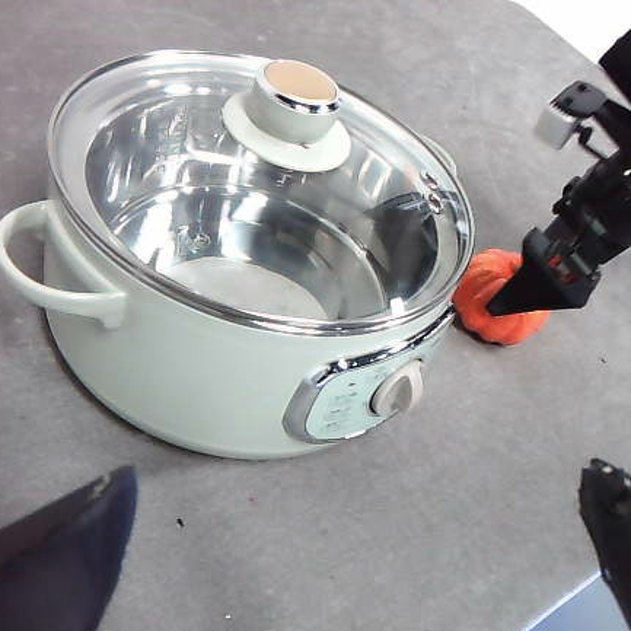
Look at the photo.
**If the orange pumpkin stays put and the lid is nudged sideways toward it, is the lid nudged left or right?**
Right.

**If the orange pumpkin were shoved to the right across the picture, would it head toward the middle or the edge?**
The edge.

